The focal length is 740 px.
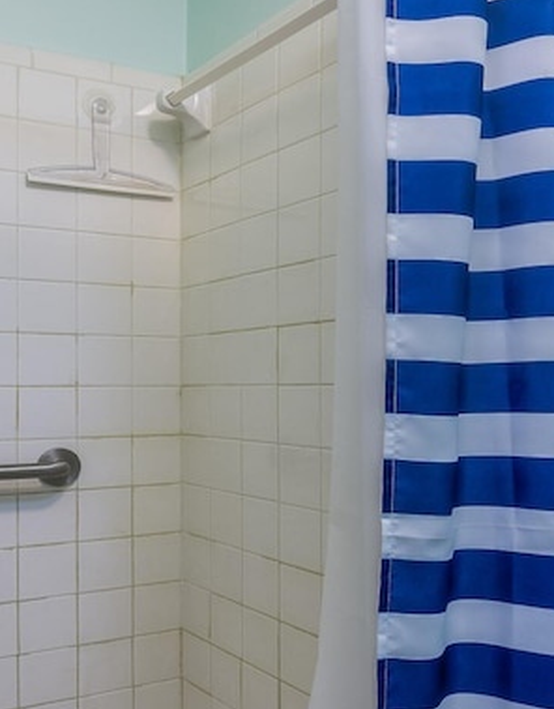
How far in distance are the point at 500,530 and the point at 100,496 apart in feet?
3.08

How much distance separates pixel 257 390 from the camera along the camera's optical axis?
4.61 ft

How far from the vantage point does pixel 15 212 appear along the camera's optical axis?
56.2 inches

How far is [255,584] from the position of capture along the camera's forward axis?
1392 millimetres

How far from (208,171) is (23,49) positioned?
442mm

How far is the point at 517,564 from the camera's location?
0.77 m

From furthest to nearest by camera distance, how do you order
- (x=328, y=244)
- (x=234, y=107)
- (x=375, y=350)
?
(x=234, y=107)
(x=328, y=244)
(x=375, y=350)

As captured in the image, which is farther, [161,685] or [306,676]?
[161,685]

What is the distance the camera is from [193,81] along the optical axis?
138 cm

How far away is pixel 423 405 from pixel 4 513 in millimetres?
970

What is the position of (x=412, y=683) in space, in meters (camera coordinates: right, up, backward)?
(0.13, -0.33, -0.75)

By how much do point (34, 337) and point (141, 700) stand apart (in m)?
0.80

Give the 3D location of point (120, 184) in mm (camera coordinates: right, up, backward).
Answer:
(-327, 350, -1505)

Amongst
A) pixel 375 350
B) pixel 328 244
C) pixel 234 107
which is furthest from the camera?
pixel 234 107

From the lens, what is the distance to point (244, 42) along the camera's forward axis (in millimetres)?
1244

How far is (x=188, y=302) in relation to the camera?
161 centimetres

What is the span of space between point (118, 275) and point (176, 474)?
1.47ft

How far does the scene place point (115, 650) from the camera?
151 cm

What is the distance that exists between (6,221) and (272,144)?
54 centimetres

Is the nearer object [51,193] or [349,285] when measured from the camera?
[349,285]

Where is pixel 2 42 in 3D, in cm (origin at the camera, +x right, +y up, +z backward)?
(-55, 62, -143)

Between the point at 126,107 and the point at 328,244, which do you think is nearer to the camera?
the point at 328,244

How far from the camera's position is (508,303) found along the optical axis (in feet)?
2.59
